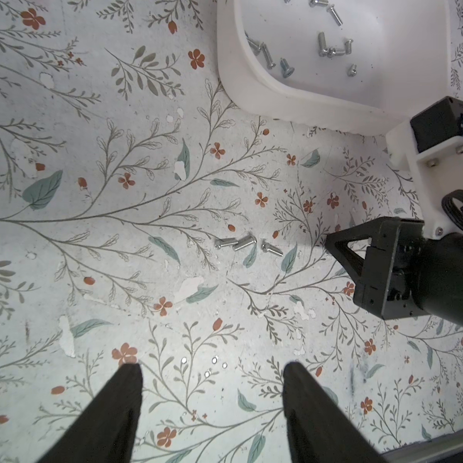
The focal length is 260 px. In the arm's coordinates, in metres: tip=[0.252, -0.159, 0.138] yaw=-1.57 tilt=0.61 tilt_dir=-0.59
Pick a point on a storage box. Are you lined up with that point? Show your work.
Storage box: pixel (264, 93)
Spot straight below the gripper: (159, 298)
Error right in the image ≈ 0.072 m
Error up in the image ≈ 0.153 m
Image right, in the arm's axes = (cos(yaw), sin(yaw)) = (cos(-1.57), sin(-1.57)) = (0.001, -1.000)
Image up, in the arm's axes = (-sin(yaw), cos(yaw)) = (1.000, 0.001)
Move = error right · image right + error up · image up = 0.072 · (0.001, -1.000) + 0.153 · (1.000, 0.001) = (0.153, -0.072) m
Target = tip + move = (0.252, -0.159) + (0.153, -0.072) = (0.405, -0.231) m
Length of the move = √(0.153² + (-0.072)²) = 0.169 m
Lined up (within 0.02 m)? 0.169 ≥ 0.02, so no
